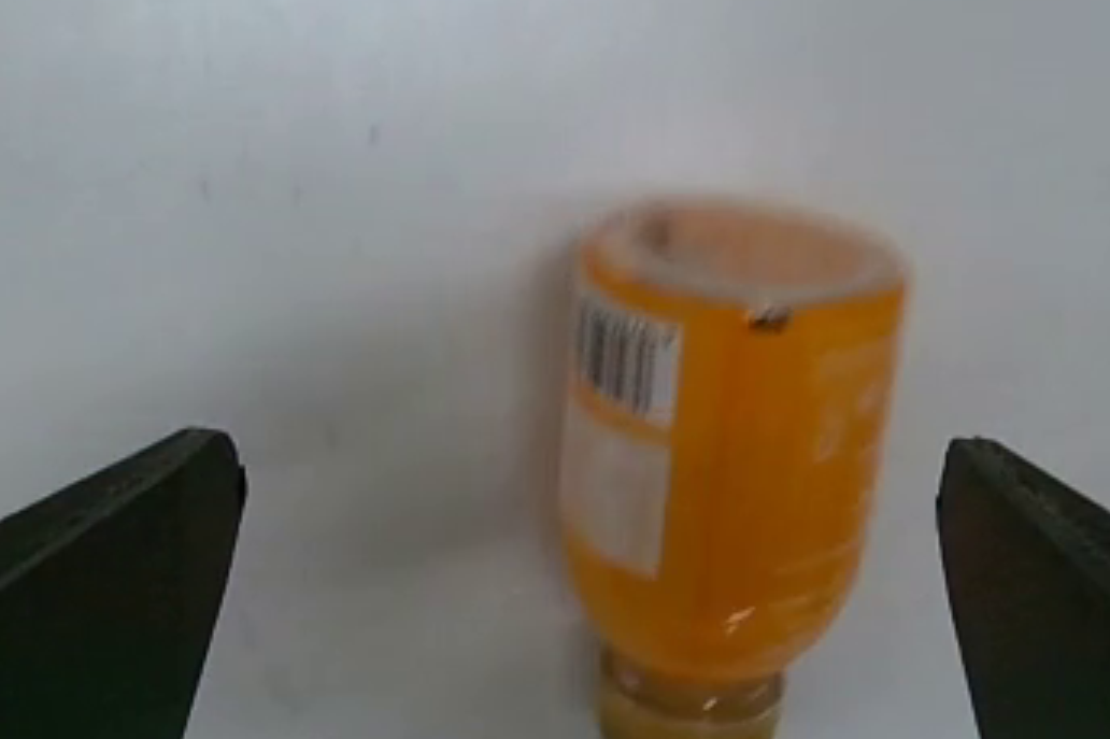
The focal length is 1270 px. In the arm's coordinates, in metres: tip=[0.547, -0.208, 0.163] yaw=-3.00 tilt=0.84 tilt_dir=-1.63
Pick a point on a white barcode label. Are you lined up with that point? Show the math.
White barcode label: pixel (627, 369)
Going straight down, the gripper lands at: (472, 356)
Offset right in the image ≈ 0.023 m
Offset up in the image ≈ 0.003 m
Image right, in the arm's axes = (cos(yaw), sin(yaw)) = (cos(-3.00), sin(-3.00)) = (-0.990, -0.141)
Image up, in the arm's axes = (-sin(yaw), cos(yaw)) = (0.141, -0.990)
Move = offset right × image right + offset up × image up = 0.023 × (-0.990, -0.141) + 0.003 × (0.141, -0.990) = (-0.022, -0.006) m
New position = tip + move = (0.547, -0.208) + (-0.022, -0.006) = (0.525, -0.214) m
Length of the move = √((-0.022)² + (-0.006)²) = 0.023 m
Lined up (within 0.02 m)? 0.023 ≥ 0.02, so no
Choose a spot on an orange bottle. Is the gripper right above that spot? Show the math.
Orange bottle: pixel (727, 456)
Going straight down, the gripper lands at: (472, 356)
Offset right in the image ≈ 0.040 m
Offset up in the image ≈ -0.013 m
Image right, in the arm's axes = (cos(yaw), sin(yaw)) = (cos(-3.00), sin(-3.00)) = (-0.990, -0.141)
Image up, in the arm's axes = (-sin(yaw), cos(yaw)) = (0.141, -0.990)
Move = offset right × image right + offset up × image up = 0.040 × (-0.990, -0.141) + (-0.013) × (0.141, -0.990) = (-0.041, 0.007) m
New position = tip + move = (0.547, -0.208) + (-0.041, 0.007) = (0.506, -0.201) m
Length of the move = √((-0.041)² + 0.007²) = 0.042 m
Lined up (within 0.02 m)? 0.042 ≥ 0.02, so no
